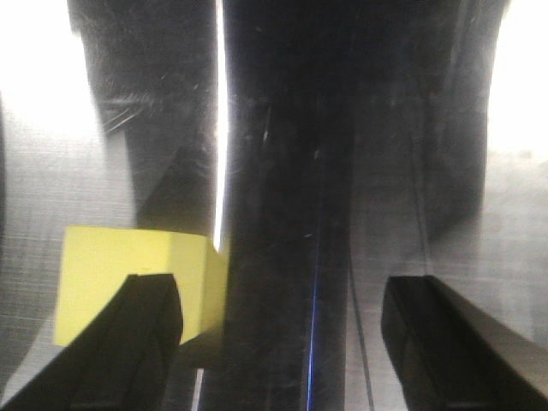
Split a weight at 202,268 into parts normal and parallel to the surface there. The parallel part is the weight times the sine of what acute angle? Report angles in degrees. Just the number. 78
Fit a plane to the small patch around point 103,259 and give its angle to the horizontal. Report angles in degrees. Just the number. 3
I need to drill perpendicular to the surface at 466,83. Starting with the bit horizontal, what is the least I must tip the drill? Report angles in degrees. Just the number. 90
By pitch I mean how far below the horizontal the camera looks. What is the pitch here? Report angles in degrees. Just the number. 79
